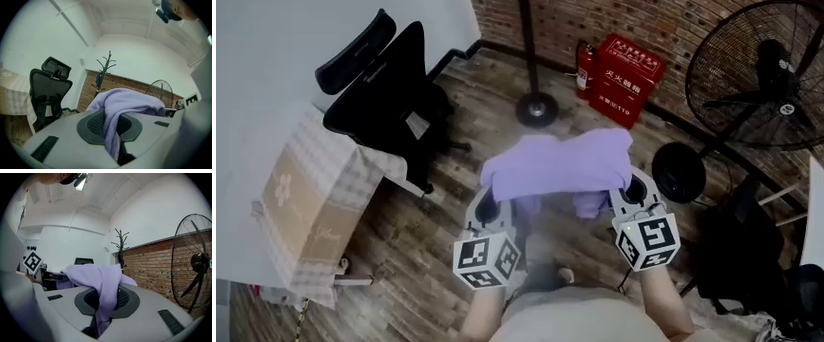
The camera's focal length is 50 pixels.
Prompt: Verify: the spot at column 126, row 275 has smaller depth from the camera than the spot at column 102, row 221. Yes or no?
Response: yes

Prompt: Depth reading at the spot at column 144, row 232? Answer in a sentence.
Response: The distance from the camera to the spot at column 144, row 232 is 724 millimetres.

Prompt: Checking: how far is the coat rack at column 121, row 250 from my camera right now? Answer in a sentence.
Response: In camera coordinates, the coat rack at column 121, row 250 has a depth of 862 millimetres.

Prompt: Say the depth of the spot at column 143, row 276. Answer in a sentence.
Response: The z-distance from the camera to the spot at column 143, row 276 is 829 millimetres.

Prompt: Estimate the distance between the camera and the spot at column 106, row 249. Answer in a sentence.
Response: Measured from the camera, the spot at column 106, row 249 is 1706 millimetres away.

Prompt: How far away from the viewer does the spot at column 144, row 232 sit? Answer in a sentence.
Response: The camera sees the spot at column 144, row 232 at a depth of 730 millimetres.

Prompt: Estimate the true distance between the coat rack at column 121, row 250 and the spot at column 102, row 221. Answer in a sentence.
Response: The distance separating the coat rack at column 121, row 250 and the spot at column 102, row 221 is roughly 1659 millimetres.

